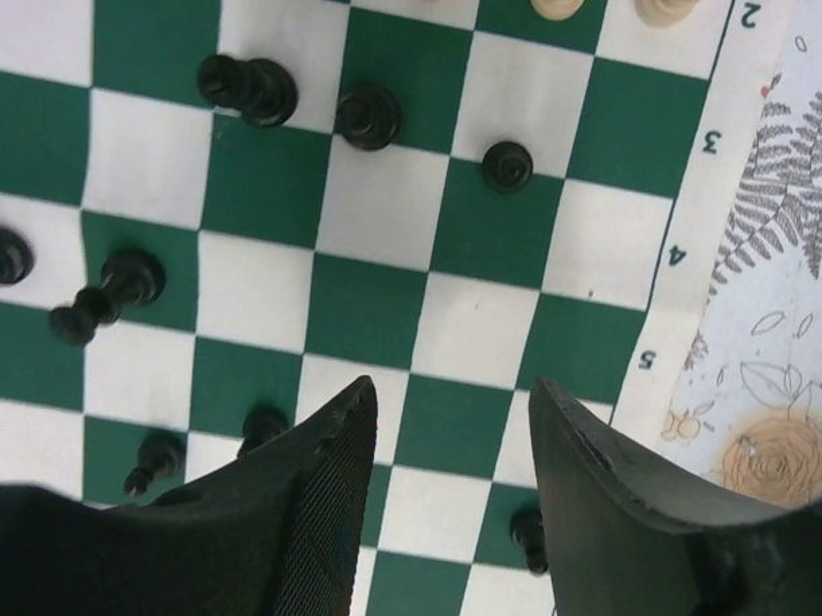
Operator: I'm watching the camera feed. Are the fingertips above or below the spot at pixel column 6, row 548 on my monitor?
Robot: Above
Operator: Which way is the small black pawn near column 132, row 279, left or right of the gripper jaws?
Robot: Left
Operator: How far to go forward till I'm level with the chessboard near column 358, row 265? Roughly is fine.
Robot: 5 centimetres
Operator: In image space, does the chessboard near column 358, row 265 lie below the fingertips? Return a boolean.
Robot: False
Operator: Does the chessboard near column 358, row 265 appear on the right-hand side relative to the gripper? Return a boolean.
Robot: False
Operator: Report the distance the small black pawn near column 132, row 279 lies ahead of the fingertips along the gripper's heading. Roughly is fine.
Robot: 4 centimetres
